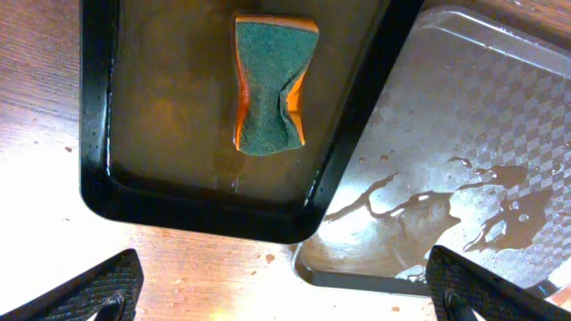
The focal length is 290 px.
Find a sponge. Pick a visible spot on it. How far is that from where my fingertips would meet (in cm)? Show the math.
Where the fingertips would meet: at (283, 263), depth ~ 9.5 cm
Sponge: at (277, 39), depth ~ 18.0 cm
Ahead = object depth - fingertip depth = 18.0 - 9.5 = 8.5 cm
Right of the fingertips ~ -0.5 cm
Down from the fingertips ~ -11.0 cm
Total distance = sqrt(ahead**2 + right**2 + down**2) = sqrt(8.5**2 + (-0.5)**2 + (-11.0)**2) = 13.9 cm
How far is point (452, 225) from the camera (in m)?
0.334
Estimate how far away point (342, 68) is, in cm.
22.8
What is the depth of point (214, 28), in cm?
20.2
